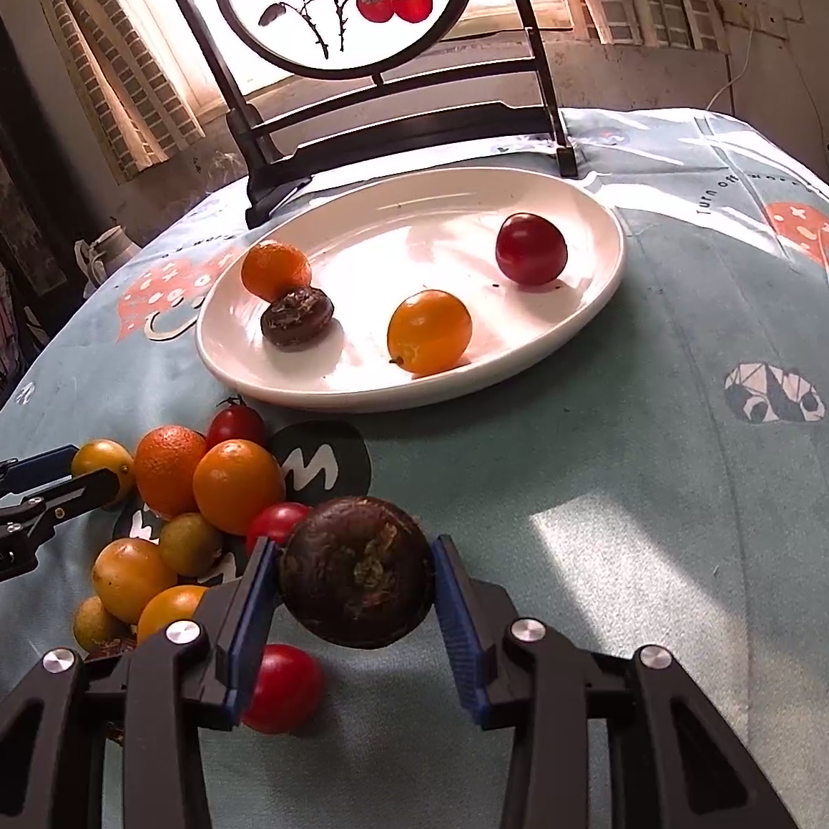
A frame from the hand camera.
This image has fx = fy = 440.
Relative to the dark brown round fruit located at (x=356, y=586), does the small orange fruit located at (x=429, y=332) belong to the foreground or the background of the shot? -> The background.
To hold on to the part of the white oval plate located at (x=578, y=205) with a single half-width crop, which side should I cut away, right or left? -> Left.
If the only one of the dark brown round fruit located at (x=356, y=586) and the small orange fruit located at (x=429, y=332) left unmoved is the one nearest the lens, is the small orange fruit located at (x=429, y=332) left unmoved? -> No.
